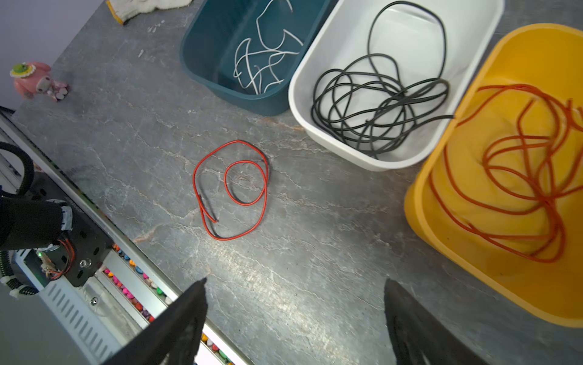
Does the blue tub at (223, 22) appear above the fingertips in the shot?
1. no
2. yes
2
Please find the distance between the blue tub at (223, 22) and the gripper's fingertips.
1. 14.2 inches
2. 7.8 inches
1
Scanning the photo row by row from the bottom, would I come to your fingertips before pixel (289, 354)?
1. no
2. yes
1
